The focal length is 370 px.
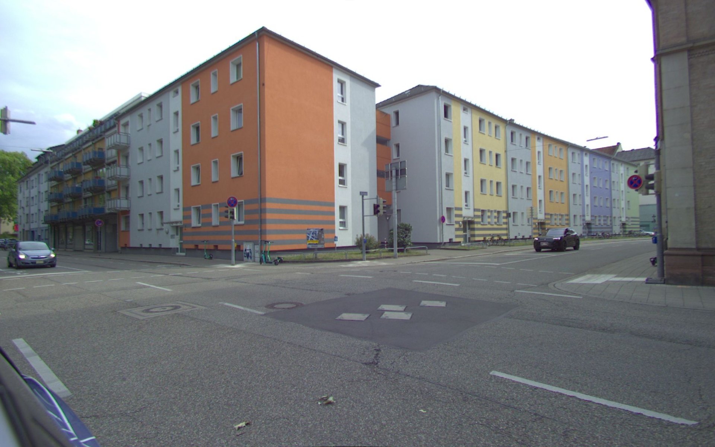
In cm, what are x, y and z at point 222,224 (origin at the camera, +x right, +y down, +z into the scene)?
(-798, 11, 2281)

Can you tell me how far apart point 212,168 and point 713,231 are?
2334 cm

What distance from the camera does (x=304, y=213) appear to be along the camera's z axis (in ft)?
72.5

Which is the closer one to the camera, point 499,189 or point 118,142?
point 118,142

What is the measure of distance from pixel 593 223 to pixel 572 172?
8.97 m

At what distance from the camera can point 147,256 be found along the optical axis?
30.6m

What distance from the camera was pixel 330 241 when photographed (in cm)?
2369

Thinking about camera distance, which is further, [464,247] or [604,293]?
[464,247]

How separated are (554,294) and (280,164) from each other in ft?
50.9

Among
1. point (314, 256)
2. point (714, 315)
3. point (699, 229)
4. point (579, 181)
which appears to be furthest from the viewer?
point (579, 181)

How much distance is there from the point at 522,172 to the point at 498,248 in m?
11.2

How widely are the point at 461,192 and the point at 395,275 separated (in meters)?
19.3

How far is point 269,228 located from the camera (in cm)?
2015

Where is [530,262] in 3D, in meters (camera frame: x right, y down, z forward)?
(9.07, 1.98, 18.83)

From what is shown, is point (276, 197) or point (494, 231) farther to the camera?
point (494, 231)

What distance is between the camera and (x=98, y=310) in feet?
27.0

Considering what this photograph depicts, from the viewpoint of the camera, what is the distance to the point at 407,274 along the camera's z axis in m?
14.3

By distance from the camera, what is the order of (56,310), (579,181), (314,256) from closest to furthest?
(56,310)
(314,256)
(579,181)

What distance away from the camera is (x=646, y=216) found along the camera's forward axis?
249ft

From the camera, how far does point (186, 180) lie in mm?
25928

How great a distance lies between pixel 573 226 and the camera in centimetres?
4877

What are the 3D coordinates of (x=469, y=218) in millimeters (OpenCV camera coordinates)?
(10180, -308, 32195)

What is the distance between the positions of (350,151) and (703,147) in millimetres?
18729
